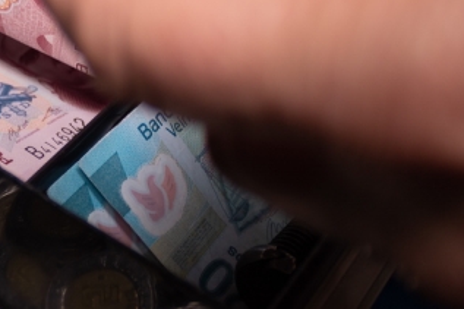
How far is the blue banknote at (92, 208) from me, looking through this camera?
[a] 71.5 cm
[b] 35.2 cm
b
